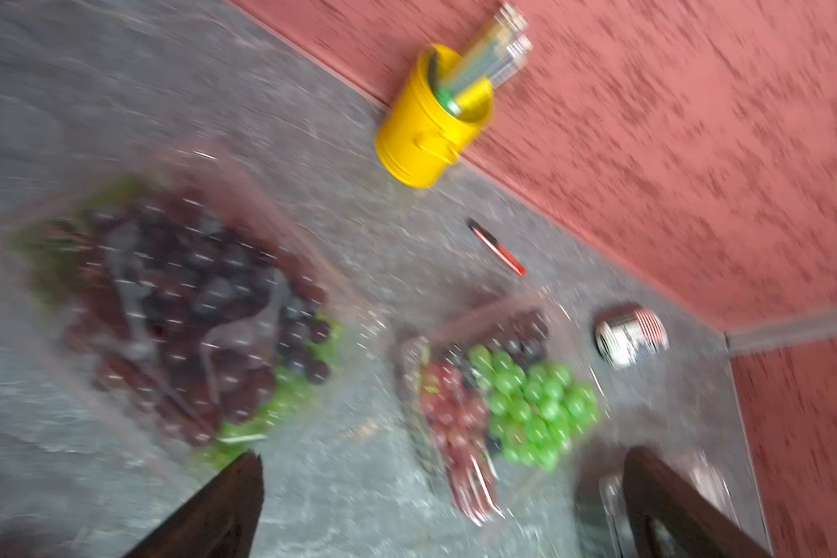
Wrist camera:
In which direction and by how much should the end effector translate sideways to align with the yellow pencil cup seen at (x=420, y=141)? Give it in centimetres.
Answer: left by 2.5 centimetres
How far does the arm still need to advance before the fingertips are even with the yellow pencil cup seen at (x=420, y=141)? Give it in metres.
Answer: ~0.342 metres
